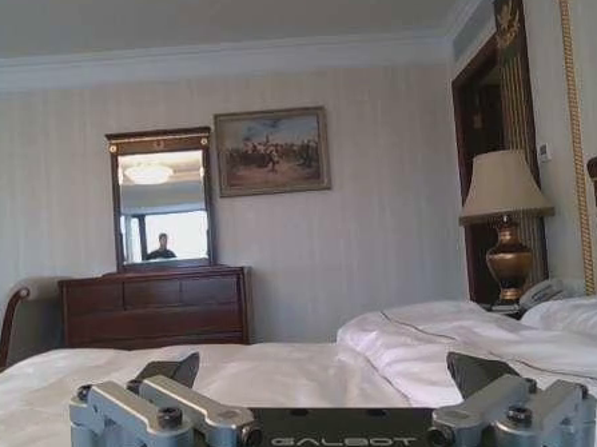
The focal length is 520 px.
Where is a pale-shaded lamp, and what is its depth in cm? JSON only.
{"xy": [502, 191], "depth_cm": 235.8}
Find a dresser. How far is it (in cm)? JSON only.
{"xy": [174, 306], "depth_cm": 324.0}
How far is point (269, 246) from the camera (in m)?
3.733
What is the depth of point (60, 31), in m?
3.350
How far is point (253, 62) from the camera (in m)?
3.779
